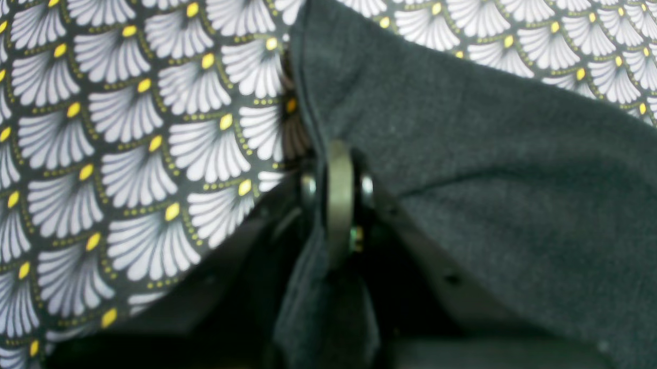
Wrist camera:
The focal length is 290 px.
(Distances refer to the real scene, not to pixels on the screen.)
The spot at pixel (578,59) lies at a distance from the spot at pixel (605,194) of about 74 mm.
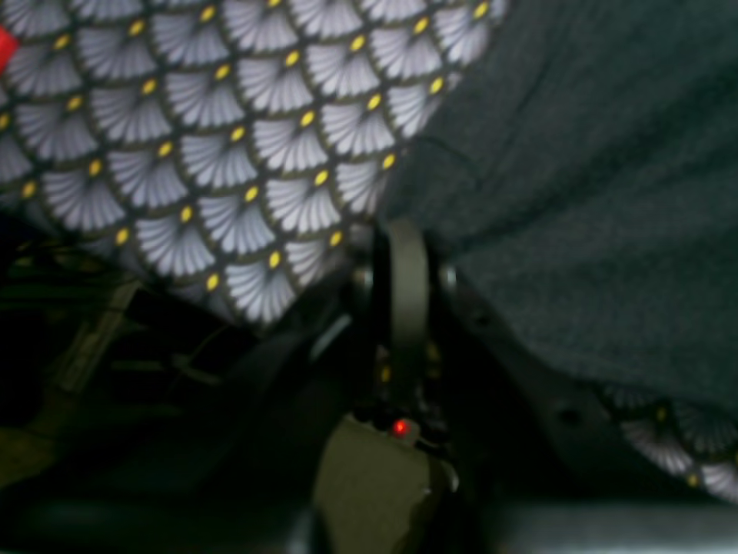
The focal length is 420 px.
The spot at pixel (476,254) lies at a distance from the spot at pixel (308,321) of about 95 mm.
